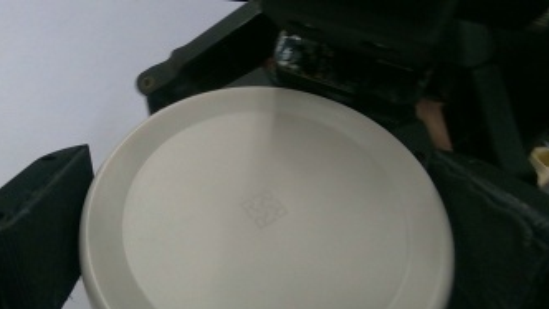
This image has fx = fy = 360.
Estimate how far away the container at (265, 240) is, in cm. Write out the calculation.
Real size ≈ 7.9 cm
Opposite edges: (80, 241), (452, 241)
Apparent size = 452 − 80 = 372 px
Distance = focal length × real size ÷ apparent size = 360 × 7.9 ÷ 372 = 7.6 cm
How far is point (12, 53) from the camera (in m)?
0.370
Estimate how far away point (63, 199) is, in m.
0.080
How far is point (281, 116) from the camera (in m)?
0.094
